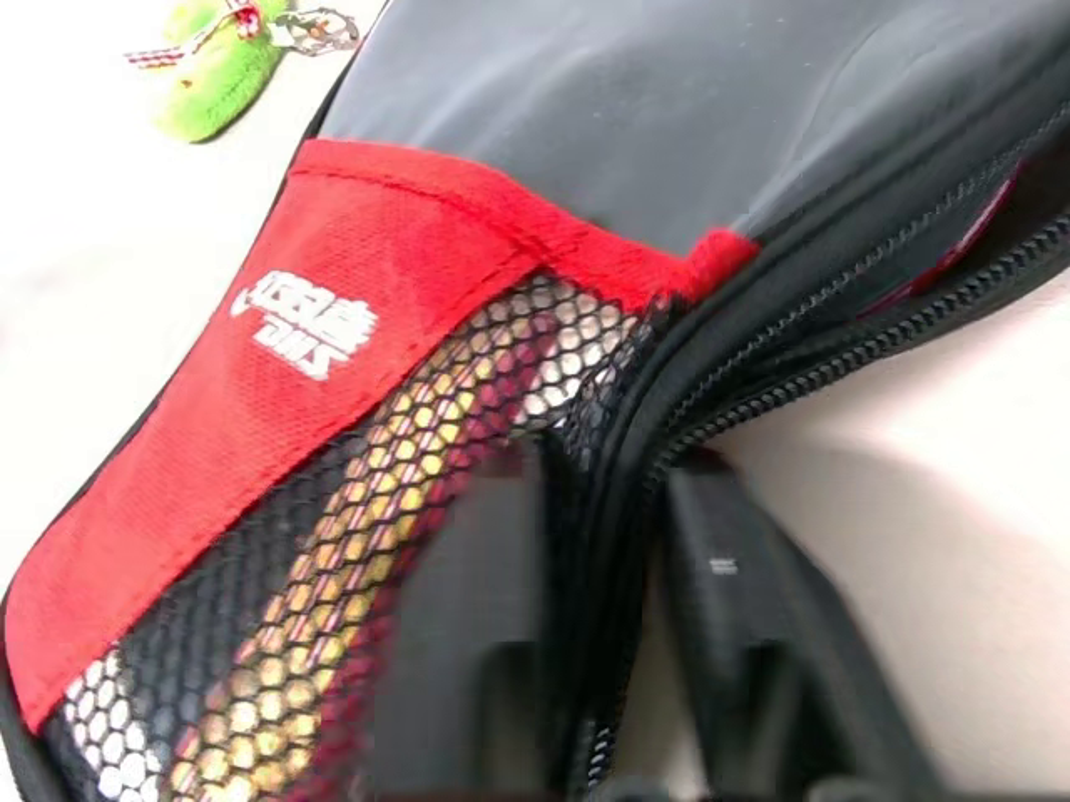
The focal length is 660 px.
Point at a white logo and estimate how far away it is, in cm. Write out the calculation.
Position in the image: (313, 326)
Opposite edges: (279, 354), (321, 288)
Apparent span = √((321 − 279)² + (354 − 288)²) = 78 px
True span ≈ 1.3 cm
Distance = focal length × true span / apparent span = 660 × 1.3 / 78 = 11.0 cm
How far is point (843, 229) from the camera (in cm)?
8.1
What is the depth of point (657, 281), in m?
0.091
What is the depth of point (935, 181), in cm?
8.0
